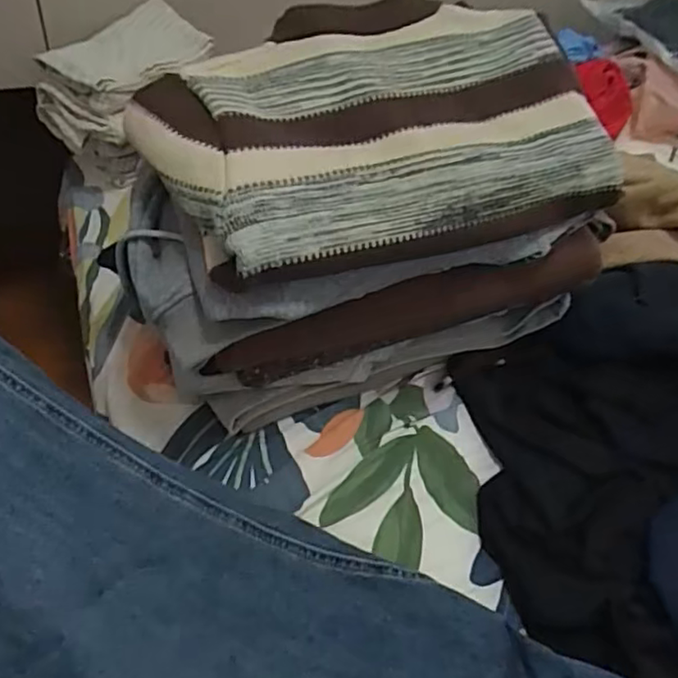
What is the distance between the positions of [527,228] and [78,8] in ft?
3.046

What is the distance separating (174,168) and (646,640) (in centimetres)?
53.7

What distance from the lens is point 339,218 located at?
1.549 ft

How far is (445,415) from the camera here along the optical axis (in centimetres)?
68.7

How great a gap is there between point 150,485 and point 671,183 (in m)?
0.702

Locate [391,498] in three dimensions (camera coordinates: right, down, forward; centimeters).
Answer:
(5.1, 15.6, 61.7)

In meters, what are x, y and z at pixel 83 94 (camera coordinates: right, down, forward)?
(-0.347, -0.332, 0.843)

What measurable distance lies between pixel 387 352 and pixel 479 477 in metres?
0.157

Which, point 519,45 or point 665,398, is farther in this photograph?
point 665,398

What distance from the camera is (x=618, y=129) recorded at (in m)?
0.960

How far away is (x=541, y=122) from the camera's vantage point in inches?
21.63

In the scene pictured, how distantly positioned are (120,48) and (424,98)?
0.601 metres

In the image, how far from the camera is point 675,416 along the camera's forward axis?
0.681 metres

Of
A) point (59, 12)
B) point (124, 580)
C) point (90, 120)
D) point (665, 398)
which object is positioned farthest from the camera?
point (59, 12)

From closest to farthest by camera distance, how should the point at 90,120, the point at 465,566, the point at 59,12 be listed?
the point at 465,566, the point at 90,120, the point at 59,12

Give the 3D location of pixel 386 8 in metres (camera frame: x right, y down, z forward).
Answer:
(0.045, -0.315, 0.590)

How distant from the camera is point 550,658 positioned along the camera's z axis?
48.3 cm

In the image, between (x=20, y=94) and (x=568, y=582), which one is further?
(x=20, y=94)

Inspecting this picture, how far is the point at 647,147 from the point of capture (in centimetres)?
92.2

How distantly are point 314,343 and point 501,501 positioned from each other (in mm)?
242

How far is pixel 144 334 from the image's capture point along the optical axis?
0.732m

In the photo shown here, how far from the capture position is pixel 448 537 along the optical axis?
59.3cm

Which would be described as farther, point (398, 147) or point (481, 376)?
point (481, 376)
